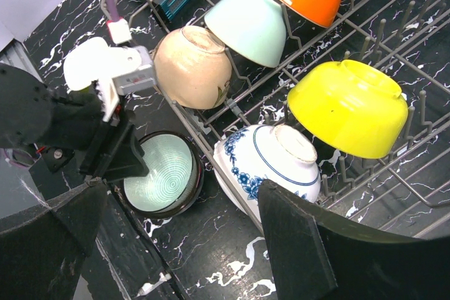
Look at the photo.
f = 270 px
width of the bowl at (347, 104) (inches): 3.8
the bowl at (347, 104) z distance from camera (inches): 9.1
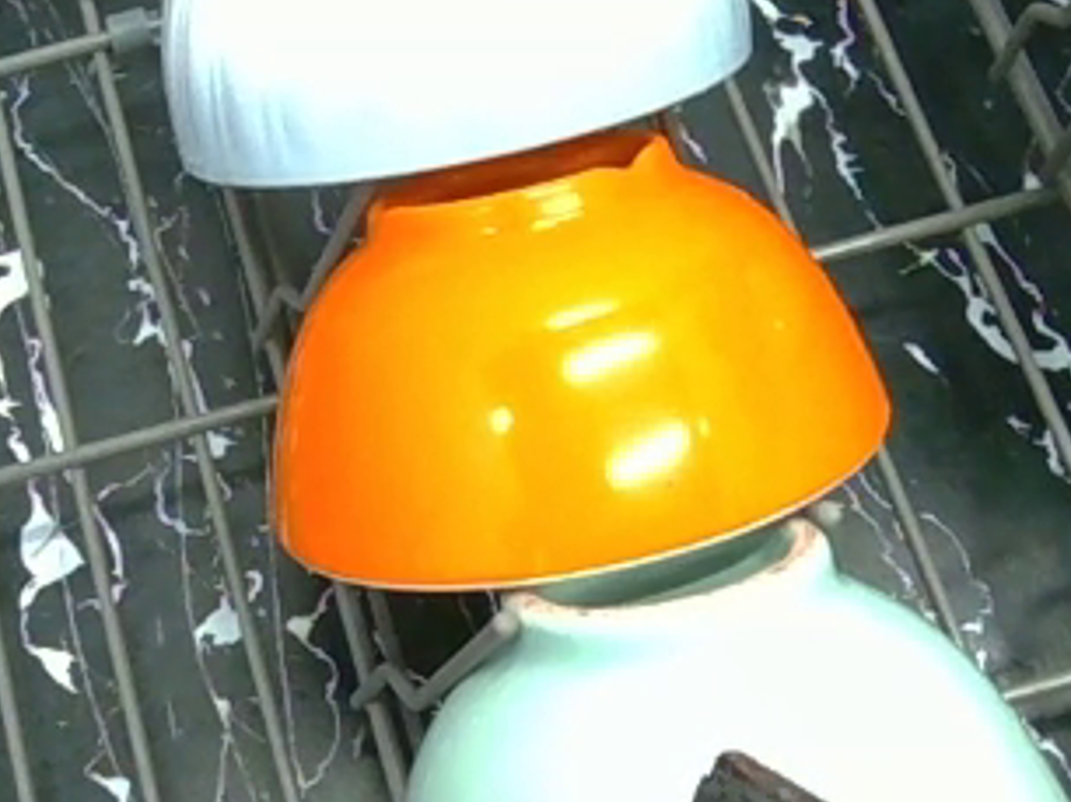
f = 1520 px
width of the orange bowl (inches): 4.0
the orange bowl z distance from camera (inches): 9.6
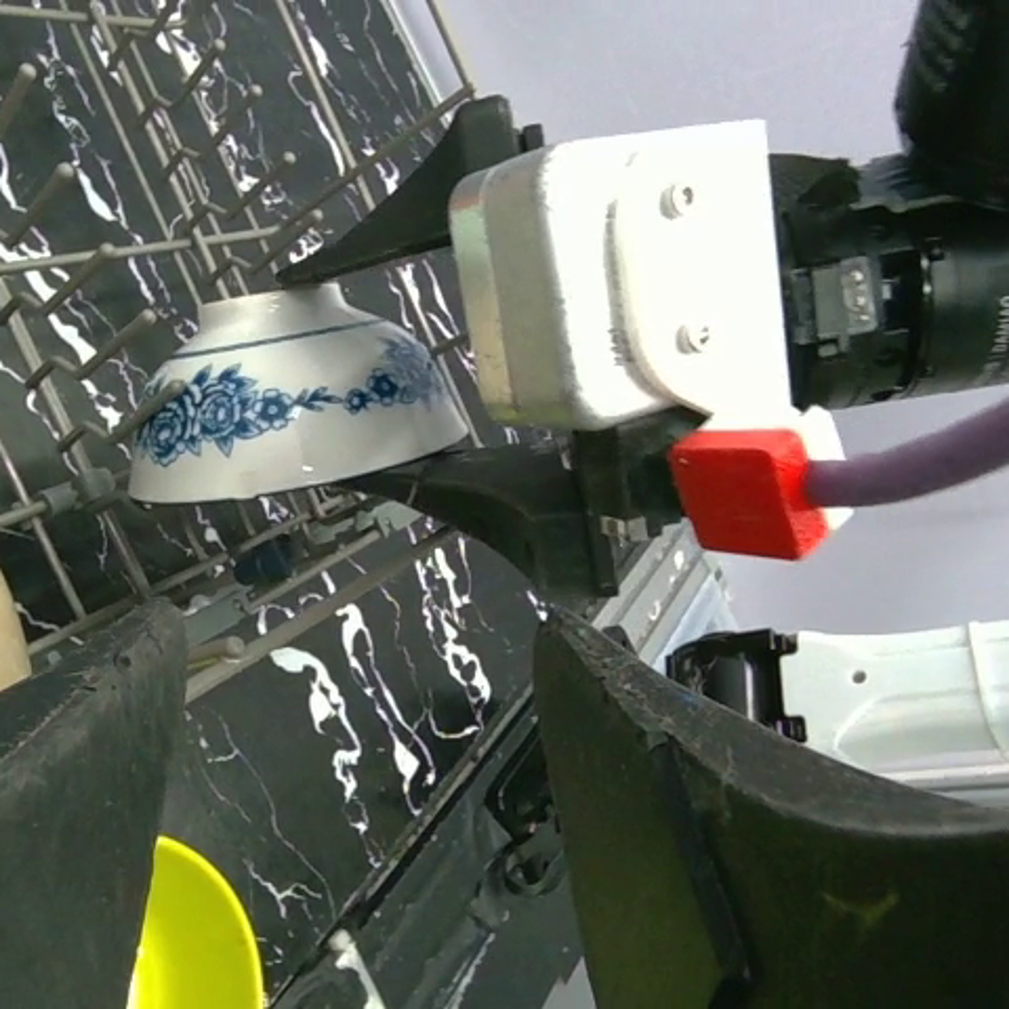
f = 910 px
width of the white bowl at (316, 400) (inches): 2.4
the yellow bowl at (198, 968) z distance from camera (inches): 12.6
